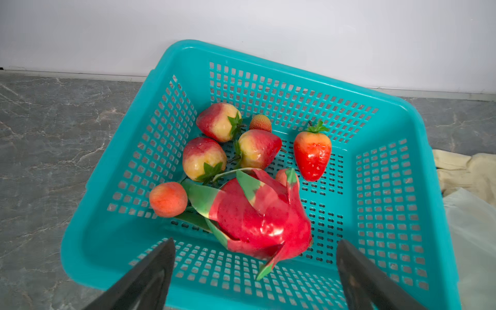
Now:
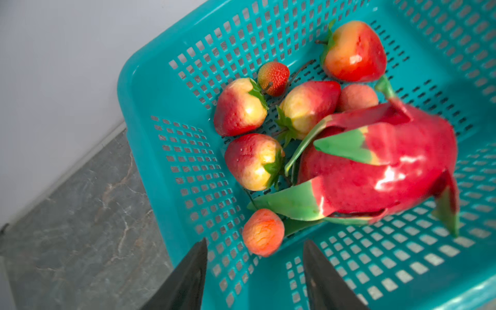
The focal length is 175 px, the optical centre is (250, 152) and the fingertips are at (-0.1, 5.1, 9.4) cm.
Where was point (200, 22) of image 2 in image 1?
[243, 61]
